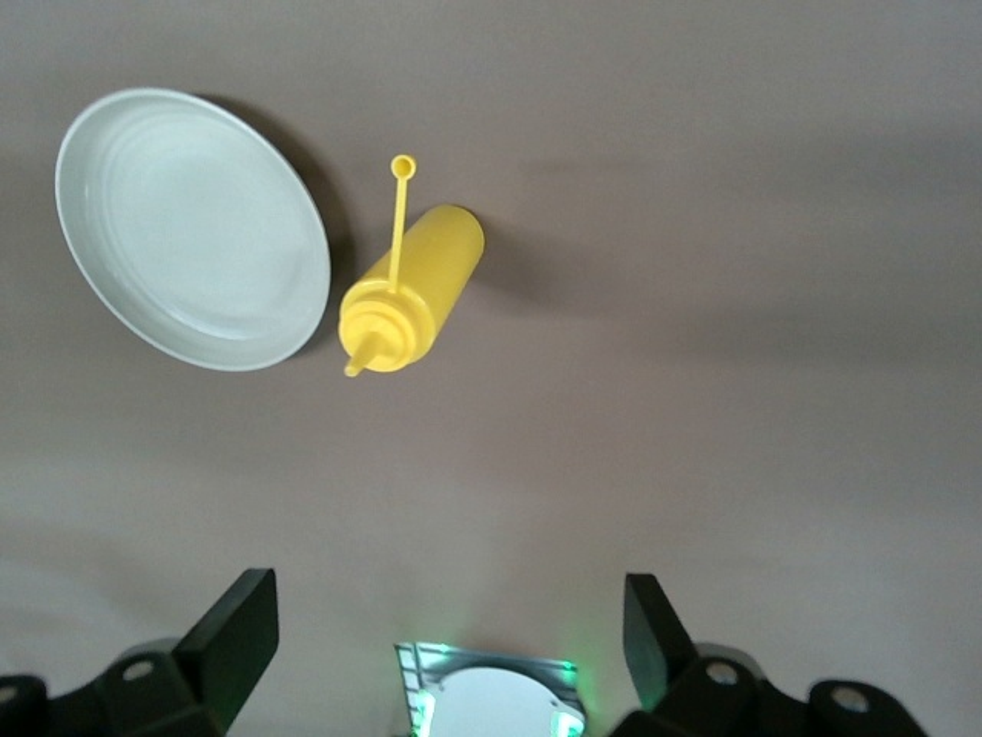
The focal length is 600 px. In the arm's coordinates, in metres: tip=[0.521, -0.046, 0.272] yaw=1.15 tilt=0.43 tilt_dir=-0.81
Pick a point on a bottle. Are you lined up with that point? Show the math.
Bottle: pixel (396, 307)
Spot straight below the gripper: (543, 262)
Gap right in the image ≈ -0.056 m
Gap up in the image ≈ 0.023 m, after correcting for the viewing angle (in raw pixels, the point is below the landing spot)
Image right, in the arm's axes = (cos(yaw), sin(yaw)) = (cos(1.15), sin(1.15)) = (0.408, 0.913)
Image up, in the arm's axes = (-sin(yaw), cos(yaw)) = (-0.913, 0.408)
Move = gap right · image right + gap up · image up = -0.056 · (0.408, 0.913) + 0.023 · (-0.913, 0.408) = (-0.044, -0.042) m
Target = tip + move = (0.521, -0.046) + (-0.044, -0.042) = (0.477, -0.088) m
Distance to move = √((-0.044)² + (-0.042)²) = 0.061 m
Lined up (within 0.02 m)? 0.061 ≥ 0.02, so no
